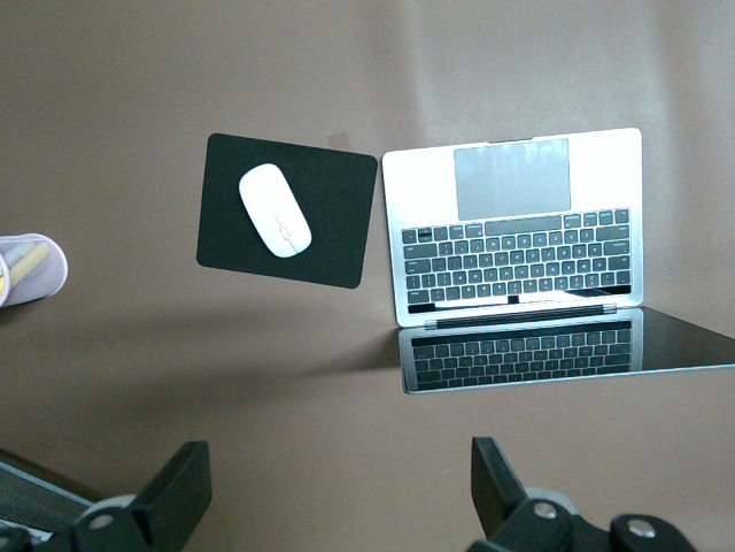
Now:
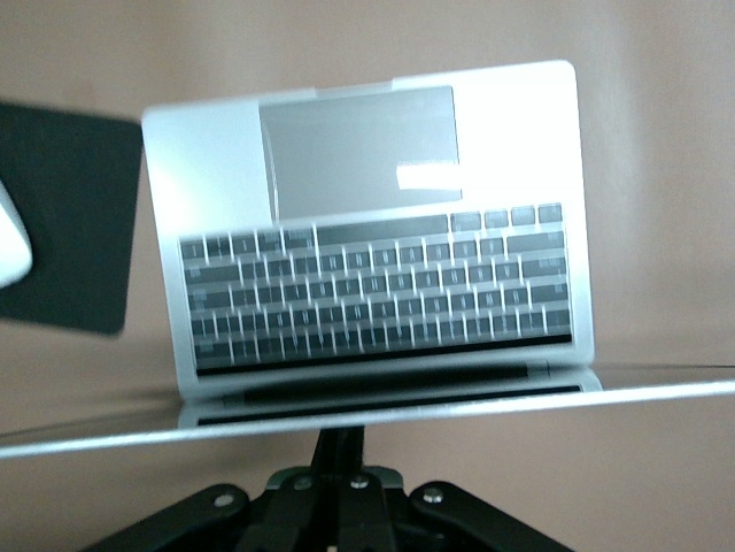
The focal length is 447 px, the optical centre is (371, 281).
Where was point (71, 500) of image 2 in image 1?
[325, 387]
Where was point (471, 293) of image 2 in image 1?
[573, 261]
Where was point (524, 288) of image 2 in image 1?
[604, 258]
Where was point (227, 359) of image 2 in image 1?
[427, 301]
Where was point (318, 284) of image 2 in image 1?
[484, 255]
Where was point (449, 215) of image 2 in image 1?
[562, 216]
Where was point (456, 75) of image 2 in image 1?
[571, 135]
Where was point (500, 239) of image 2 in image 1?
[591, 230]
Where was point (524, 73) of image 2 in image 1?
[610, 132]
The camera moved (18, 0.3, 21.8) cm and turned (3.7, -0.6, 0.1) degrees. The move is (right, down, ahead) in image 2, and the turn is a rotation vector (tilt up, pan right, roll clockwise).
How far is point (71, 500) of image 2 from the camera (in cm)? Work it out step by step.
In image 1: (325, 387)
Lens distortion: small
With the camera's turn undone = (325, 387) rotated by (-3.7, 0.6, -0.1) degrees = (329, 418)
Parallax in x = 329 - 71 = 258 px
Pixels from centre = 329 - 371 = -42 px
Depth = (focal length × move right - pixels from centre × move ahead) / parallax = (447 × 18 - (-42) × 21.8) / 258 = (8046 - (-915.6)) / 258 = 8961.6 / 258 = 34.7 cm
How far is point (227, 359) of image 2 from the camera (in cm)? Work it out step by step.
In image 1: (427, 301)
Lens distortion: small
With the camera's turn undone = (427, 301) rotated by (-3.7, 0.6, -0.1) degrees = (432, 330)
Parallax in x = 432 - 227 = 205 px
Pixels from centre = 432 - 371 = 61 px
Depth = (focal length × move right - pixels from centre × move ahead) / parallax = (447 × 18 - 61 × 21.8) / 205 = (8046 - 1329.8) / 205 = 6716.2 / 205 = 32.8 cm
